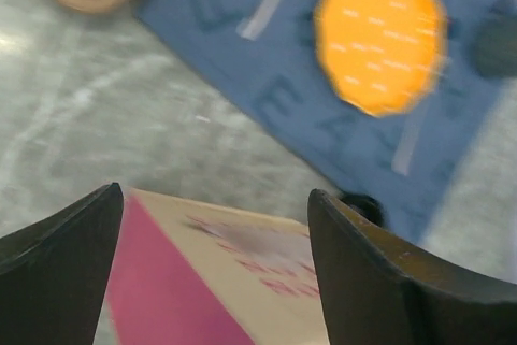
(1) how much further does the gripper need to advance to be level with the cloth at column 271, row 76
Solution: 28.0 centimeters
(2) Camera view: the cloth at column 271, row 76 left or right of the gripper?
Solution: right
